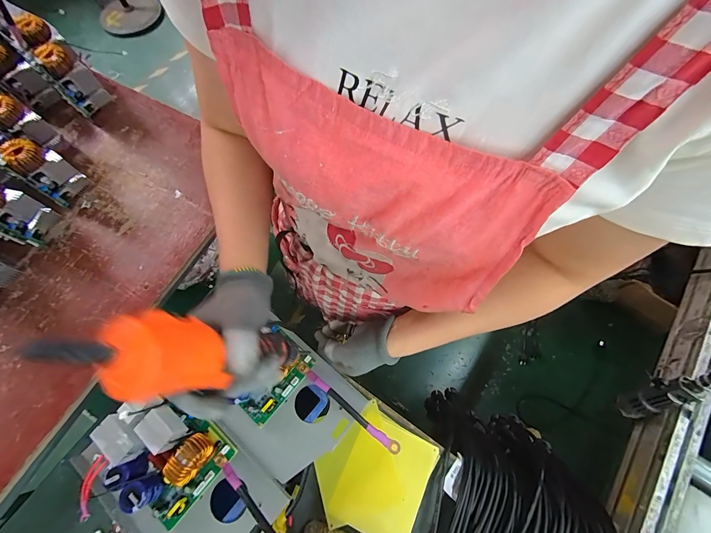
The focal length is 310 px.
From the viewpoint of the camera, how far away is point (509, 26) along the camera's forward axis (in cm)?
13.7

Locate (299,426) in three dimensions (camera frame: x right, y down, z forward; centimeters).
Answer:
(-8.5, 24.2, 46.5)

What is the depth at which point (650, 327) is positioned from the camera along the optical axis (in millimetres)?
1097

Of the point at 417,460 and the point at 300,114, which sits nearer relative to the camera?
the point at 300,114

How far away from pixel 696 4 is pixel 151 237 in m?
0.714

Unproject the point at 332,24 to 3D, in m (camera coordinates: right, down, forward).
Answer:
(-0.012, -0.130, 0.165)

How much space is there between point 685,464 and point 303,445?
60.7 centimetres

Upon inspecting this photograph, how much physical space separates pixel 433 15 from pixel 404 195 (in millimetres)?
91

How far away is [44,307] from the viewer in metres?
0.552

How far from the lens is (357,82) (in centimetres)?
18.0

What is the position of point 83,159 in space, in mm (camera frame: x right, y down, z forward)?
(-600, -236, 678)

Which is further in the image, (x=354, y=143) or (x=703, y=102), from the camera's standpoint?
(x=354, y=143)

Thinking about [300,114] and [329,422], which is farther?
[329,422]

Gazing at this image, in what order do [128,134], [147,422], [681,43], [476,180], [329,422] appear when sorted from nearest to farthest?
[681,43] → [476,180] → [147,422] → [329,422] → [128,134]

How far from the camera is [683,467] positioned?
1.609 feet

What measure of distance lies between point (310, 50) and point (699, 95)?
0.184m

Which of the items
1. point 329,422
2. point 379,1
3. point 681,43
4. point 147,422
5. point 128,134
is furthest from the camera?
point 128,134

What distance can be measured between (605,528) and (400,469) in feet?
1.196

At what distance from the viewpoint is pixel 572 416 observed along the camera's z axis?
1.156 metres

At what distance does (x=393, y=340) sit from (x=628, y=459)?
0.538m

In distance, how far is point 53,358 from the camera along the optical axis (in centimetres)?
51.6

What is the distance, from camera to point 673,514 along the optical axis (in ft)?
1.549

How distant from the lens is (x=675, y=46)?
0.397 feet
